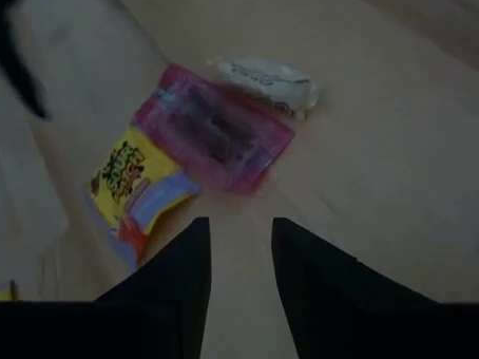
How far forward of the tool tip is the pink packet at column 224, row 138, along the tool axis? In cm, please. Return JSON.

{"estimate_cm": 11.5}

